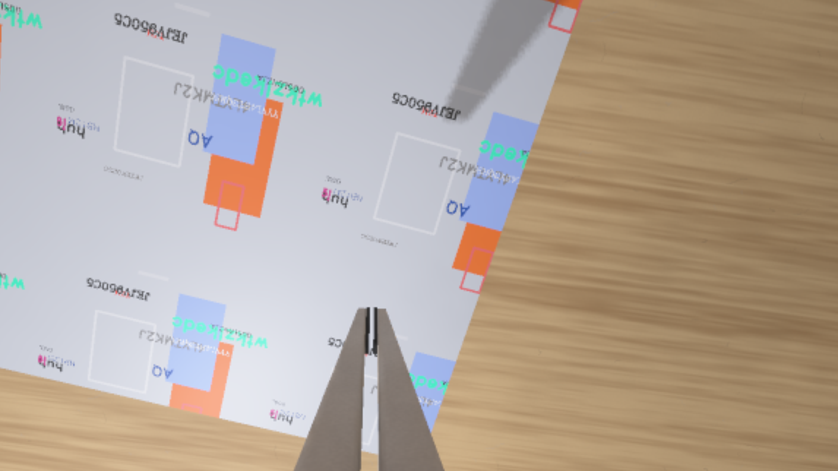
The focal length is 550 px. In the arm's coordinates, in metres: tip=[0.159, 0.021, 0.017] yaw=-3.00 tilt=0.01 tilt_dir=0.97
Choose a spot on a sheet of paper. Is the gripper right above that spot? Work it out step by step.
Sheet of paper: pixel (261, 152)
Going straight down, the gripper lands at: (373, 250)
Error right in the picture ~ -0.046 m
Error up in the picture ~ 0.040 m
Picture right, in the arm's axes = (cos(yaw), sin(yaw)) = (cos(-3.00), sin(-3.00)) = (-0.990, -0.141)
Picture up, in the arm's axes = (-sin(yaw), cos(yaw)) = (0.141, -0.990)
Move = error right * picture right + error up * picture up = -0.046 * (-0.990, -0.141) + 0.040 * (0.141, -0.990) = (0.051, -0.033) m
Goal = tip + move = (0.159, 0.021) + (0.051, -0.033) = (0.210, -0.012) m
Distance to move = sqrt(0.051**2 + (-0.033)**2) = 0.061 m
Lined up (within 0.02 m)? 0.061 >= 0.02, so no
